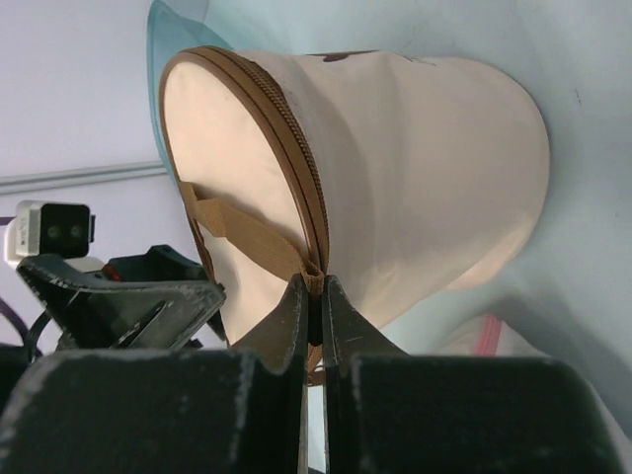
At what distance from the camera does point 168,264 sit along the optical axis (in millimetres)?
328

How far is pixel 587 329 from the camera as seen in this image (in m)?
0.226

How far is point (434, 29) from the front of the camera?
0.898 ft

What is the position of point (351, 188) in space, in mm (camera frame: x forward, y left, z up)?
(150, -12, 19)

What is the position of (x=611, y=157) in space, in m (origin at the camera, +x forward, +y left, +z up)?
(0.197, -0.152, 0.042)

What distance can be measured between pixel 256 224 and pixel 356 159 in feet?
0.155

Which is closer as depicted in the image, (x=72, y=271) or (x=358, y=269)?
(x=358, y=269)

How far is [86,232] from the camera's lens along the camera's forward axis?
292 millimetres

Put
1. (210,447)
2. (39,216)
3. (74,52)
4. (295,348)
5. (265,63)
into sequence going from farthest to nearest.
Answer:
(74,52)
(39,216)
(265,63)
(295,348)
(210,447)

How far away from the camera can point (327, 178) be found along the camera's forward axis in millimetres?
141

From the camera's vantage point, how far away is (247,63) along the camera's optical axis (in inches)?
5.49

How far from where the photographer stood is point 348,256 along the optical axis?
15.0 cm

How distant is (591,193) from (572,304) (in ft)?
0.224

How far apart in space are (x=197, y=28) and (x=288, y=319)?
56.6 centimetres

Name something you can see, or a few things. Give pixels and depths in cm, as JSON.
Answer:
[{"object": "strap", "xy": [238, 231], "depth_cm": 17.0}, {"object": "bag", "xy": [424, 169], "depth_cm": 17.5}]

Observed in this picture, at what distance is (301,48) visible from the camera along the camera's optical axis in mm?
406

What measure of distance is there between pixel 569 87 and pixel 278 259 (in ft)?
0.607

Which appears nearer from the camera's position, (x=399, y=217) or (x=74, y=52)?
(x=399, y=217)
